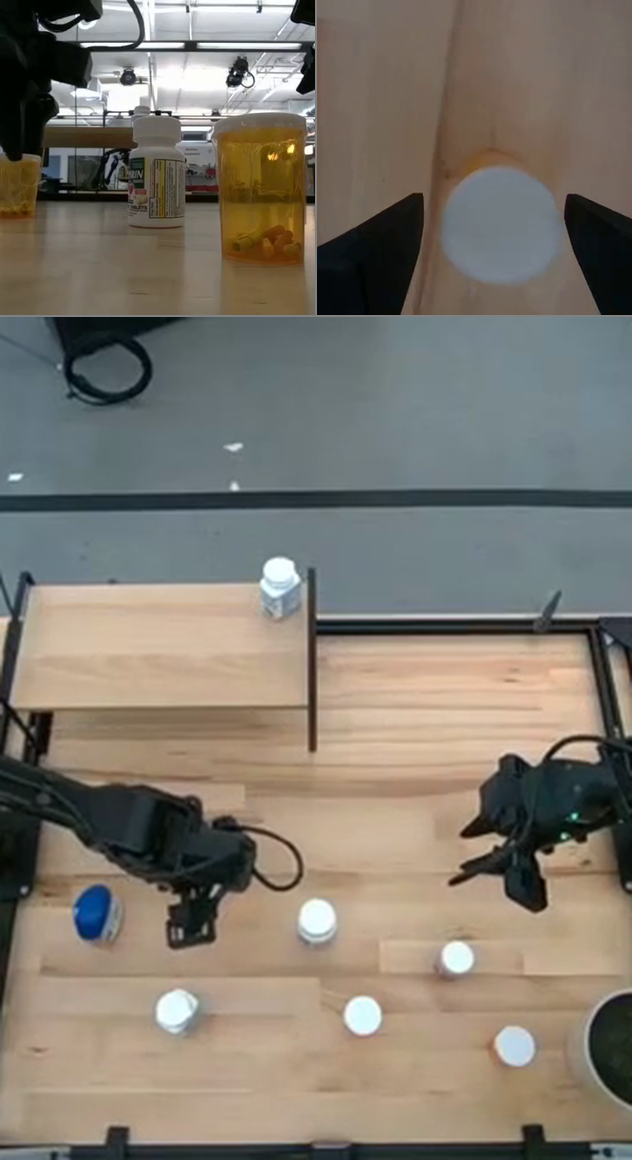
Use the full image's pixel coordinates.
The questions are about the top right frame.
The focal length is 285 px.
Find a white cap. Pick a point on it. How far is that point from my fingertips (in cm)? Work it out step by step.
Where the fingertips would meet: at (500, 209), depth ≈ 11.0 cm
White cap: at (498, 224), depth ≈ 10.0 cm
Ahead = object depth − fingertip depth = 10.0 − 11.0 = -1.0 cm
Right of the fingertips ≈ -0.1 cm
Down from the fingertips ≈ 0.4 cm
Total distance = √(ahead² + right² + down²) = √((-1.0)² + (-0.1)² + 0.4²) = 1.1 cm
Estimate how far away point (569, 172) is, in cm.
16.6
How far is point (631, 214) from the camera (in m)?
0.172
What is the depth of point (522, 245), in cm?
10.1
